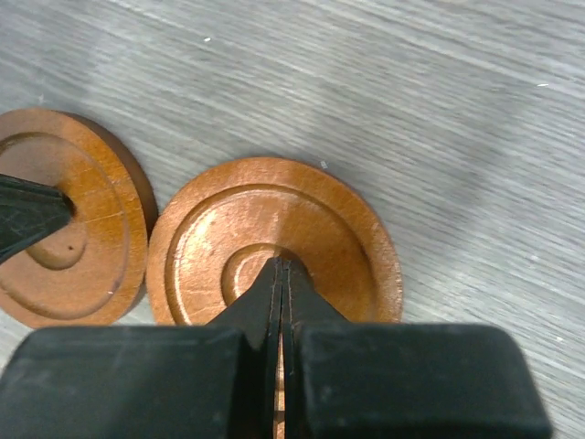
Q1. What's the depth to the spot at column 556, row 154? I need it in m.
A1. 0.124 meters

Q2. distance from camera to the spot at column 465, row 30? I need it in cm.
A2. 12.3 centimeters

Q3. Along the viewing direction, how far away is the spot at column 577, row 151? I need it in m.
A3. 0.122 meters

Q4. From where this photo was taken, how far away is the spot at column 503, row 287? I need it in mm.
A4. 137 millimeters

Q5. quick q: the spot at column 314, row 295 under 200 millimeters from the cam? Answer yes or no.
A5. yes

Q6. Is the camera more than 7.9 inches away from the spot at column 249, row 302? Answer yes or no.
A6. no

